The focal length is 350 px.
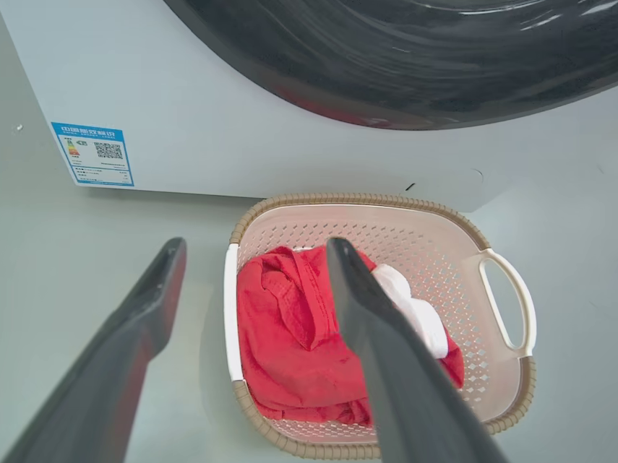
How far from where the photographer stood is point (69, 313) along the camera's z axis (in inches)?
14.23

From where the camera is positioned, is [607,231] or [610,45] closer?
[610,45]

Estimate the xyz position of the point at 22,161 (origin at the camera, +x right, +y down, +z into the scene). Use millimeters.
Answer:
(-390, -98, 425)

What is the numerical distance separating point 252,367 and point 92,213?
29.1 cm

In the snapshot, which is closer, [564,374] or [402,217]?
[402,217]

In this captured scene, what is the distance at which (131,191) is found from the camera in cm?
46.3

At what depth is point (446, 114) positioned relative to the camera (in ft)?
1.086

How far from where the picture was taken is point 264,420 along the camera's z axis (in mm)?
267

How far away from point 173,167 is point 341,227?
21.1cm

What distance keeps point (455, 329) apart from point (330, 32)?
1.138ft

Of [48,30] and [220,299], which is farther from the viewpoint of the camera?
[220,299]

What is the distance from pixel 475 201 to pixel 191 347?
454 millimetres

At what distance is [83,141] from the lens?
13.56 inches

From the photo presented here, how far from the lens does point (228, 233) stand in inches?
19.01

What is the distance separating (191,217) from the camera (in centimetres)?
47.8

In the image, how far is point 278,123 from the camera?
1.183 feet

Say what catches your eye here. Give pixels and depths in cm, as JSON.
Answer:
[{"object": "laundry basket", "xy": [355, 197], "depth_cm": 38.3}, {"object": "red garment", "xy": [290, 330], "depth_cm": 38.5}]

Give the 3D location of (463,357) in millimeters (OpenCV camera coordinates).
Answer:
(171, 141, 415)
